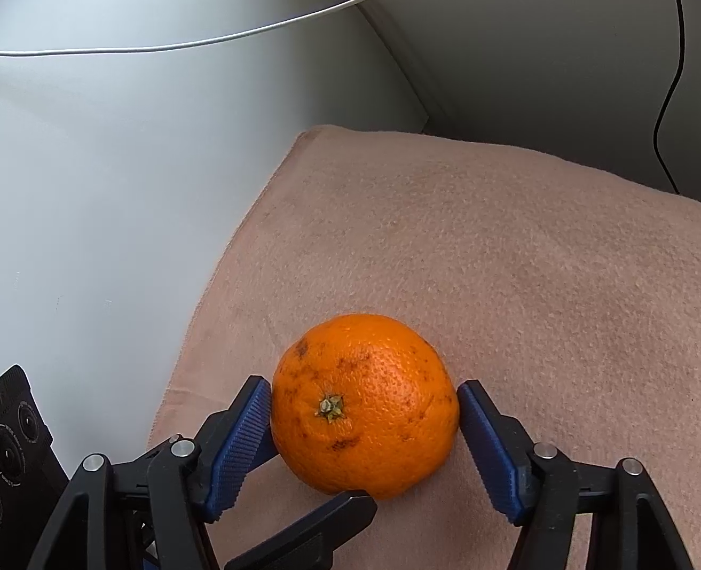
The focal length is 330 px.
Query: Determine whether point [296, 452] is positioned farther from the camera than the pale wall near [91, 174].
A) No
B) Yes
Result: A)
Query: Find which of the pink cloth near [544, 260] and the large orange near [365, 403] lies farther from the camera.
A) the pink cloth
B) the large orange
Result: A)
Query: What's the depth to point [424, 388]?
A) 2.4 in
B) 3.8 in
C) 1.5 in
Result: B)
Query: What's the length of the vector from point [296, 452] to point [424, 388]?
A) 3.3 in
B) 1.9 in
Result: B)
